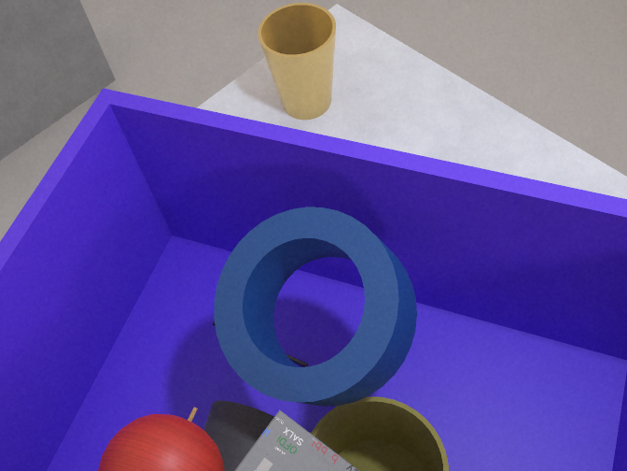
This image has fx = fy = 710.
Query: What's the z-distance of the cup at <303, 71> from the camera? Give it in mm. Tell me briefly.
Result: Approximately 616 millimeters.
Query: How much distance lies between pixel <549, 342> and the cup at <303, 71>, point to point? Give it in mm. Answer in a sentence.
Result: They're about 299 millimeters apart.
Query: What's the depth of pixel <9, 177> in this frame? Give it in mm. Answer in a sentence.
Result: It's about 1795 millimeters away.
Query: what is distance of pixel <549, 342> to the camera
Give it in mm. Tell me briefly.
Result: Depth: 535 millimeters.
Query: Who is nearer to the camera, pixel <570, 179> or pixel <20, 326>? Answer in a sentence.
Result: I'd say pixel <20, 326>.
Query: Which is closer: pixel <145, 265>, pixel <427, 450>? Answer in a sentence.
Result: Pixel <427, 450> is nearer the lens.
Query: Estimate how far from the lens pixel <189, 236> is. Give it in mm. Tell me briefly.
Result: Roughly 608 millimeters from the viewpoint.
